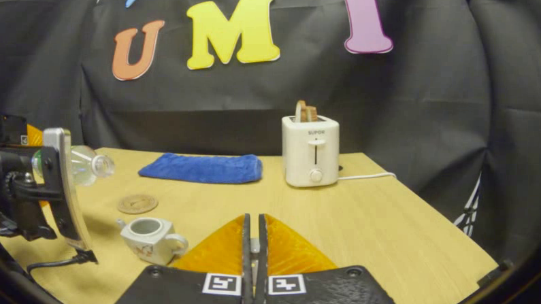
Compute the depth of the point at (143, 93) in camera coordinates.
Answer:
About 76.4 cm.
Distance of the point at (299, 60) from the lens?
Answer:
About 61.2 cm.
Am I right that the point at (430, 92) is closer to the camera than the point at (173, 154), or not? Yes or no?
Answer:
Yes.
